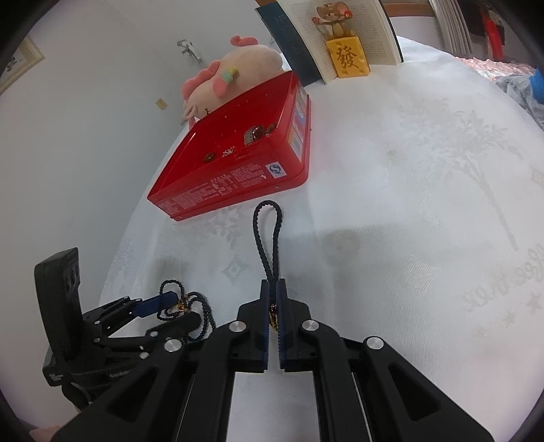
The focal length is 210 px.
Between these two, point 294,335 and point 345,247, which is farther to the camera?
point 345,247

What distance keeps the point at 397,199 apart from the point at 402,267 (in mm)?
60

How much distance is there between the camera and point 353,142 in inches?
8.30

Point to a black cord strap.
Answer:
(268,238)

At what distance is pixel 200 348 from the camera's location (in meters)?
0.071

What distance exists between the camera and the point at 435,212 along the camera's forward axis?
12.5cm

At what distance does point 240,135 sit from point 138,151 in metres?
1.162

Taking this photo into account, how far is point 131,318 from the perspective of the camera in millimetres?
182

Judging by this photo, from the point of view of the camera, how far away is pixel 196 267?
0.801ft

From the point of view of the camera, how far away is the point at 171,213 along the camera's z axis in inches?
12.40

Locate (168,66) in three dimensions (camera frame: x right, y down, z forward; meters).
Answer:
(-0.911, -1.471, 1.247)

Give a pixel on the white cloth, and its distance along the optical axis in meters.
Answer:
[424,203], 0.134 meters

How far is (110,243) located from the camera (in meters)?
0.937

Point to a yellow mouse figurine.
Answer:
(346, 57)

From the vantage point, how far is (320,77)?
0.362m

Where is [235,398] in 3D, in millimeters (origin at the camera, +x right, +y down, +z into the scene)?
(-30, 139, 131)

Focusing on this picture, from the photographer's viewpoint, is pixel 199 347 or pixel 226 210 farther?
pixel 226 210

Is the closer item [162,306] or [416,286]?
[416,286]

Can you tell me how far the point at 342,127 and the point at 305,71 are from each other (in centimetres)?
23.7

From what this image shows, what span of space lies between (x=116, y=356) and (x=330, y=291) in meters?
0.171

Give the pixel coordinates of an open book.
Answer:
(375,35)
